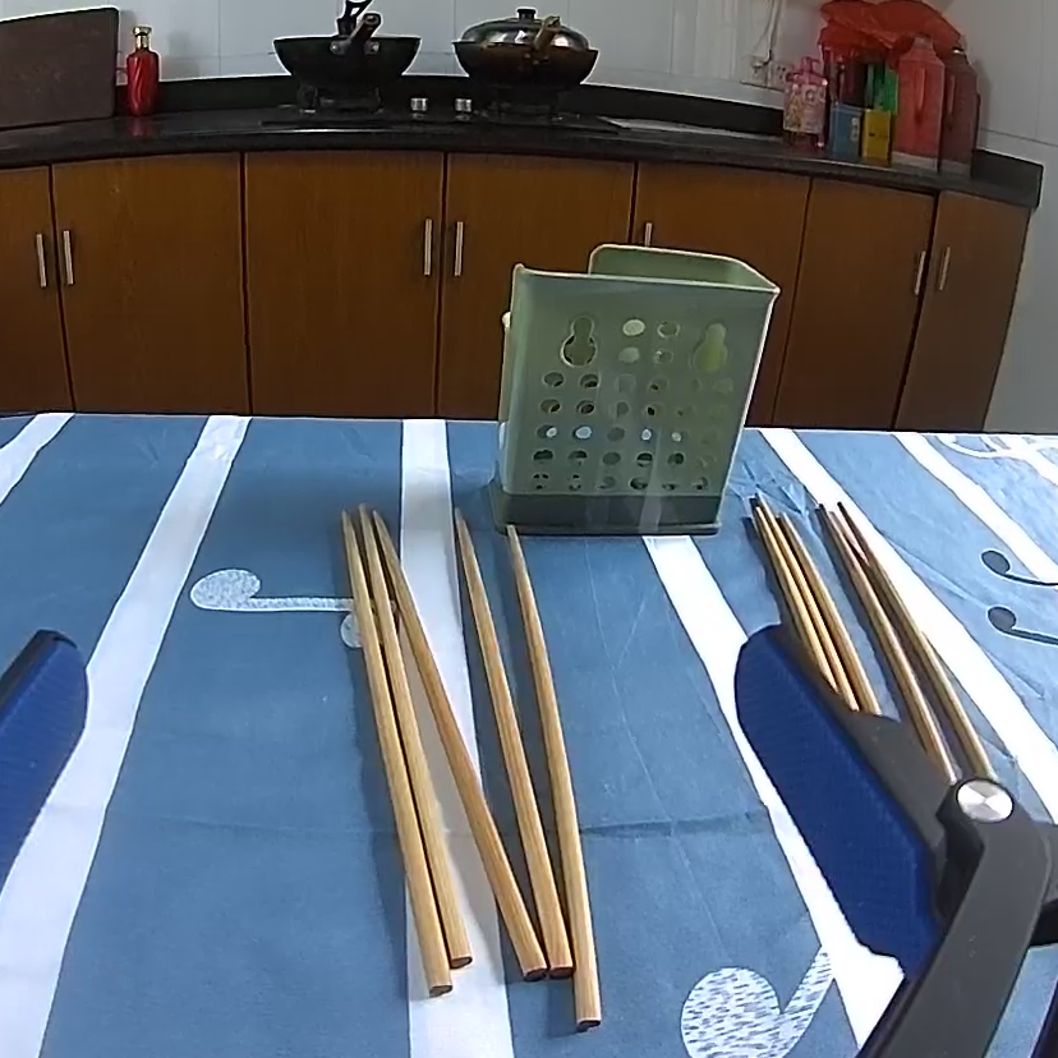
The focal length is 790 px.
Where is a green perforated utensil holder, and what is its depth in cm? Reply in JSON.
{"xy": [633, 358], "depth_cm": 37.9}
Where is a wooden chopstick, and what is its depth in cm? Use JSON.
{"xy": [355, 571], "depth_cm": 37.8}
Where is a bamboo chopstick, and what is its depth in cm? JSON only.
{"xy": [505, 888], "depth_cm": 21.6}
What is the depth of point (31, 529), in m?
0.401
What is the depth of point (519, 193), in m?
1.472
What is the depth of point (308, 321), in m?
1.544
